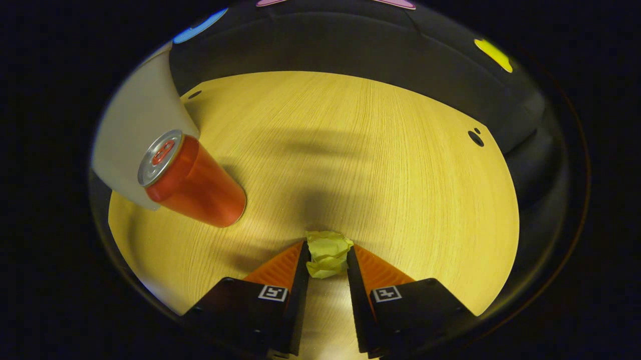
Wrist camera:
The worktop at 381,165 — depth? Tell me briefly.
Roughly 18.8 centimetres.

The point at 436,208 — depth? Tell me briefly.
Roughly 16.4 centimetres.

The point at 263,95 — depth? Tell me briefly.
Roughly 26.8 centimetres.

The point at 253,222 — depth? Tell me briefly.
Roughly 15.5 centimetres.

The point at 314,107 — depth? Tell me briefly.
Roughly 24.1 centimetres.

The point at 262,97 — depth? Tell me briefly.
Roughly 26.4 centimetres.

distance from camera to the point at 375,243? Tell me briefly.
That's 14.7 centimetres.

